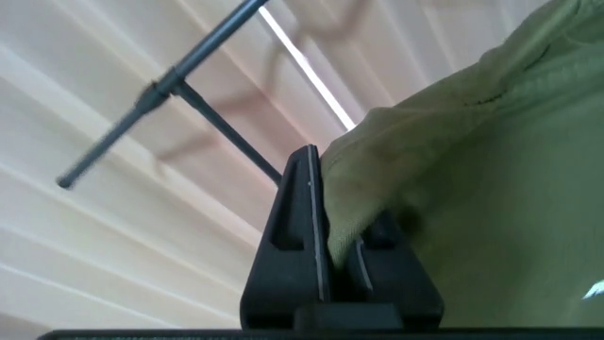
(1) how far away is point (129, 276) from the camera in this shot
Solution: I'd say 99.4 centimeters.
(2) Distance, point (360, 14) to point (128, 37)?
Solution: Around 45.6 centimeters, point to point.
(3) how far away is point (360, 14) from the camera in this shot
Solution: I'd say 64.2 centimeters.
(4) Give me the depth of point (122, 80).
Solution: 62.1 centimeters, roughly.
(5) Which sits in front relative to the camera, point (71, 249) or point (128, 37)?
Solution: Point (128, 37) sits closer.
